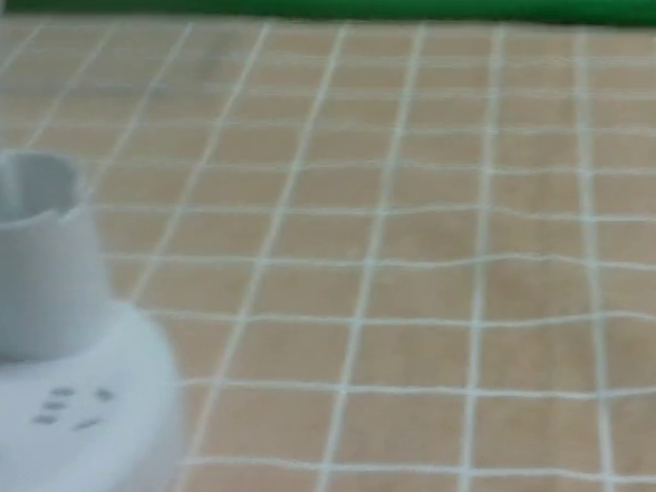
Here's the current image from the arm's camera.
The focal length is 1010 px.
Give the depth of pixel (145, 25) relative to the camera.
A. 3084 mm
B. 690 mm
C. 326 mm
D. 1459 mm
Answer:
B
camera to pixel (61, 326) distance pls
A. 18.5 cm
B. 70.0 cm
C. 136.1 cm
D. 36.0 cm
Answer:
D
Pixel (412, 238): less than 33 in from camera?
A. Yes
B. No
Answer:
A
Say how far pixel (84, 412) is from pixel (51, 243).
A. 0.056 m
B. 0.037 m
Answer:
A
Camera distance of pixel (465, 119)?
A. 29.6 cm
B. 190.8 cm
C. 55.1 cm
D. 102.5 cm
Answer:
C
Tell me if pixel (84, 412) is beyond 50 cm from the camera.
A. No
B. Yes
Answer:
A
